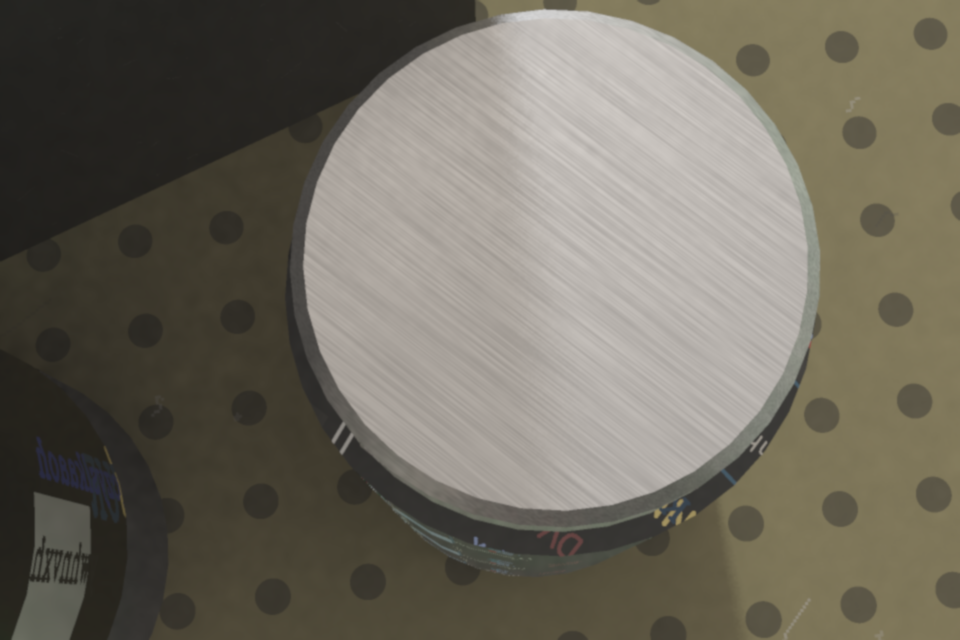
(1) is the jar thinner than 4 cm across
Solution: no
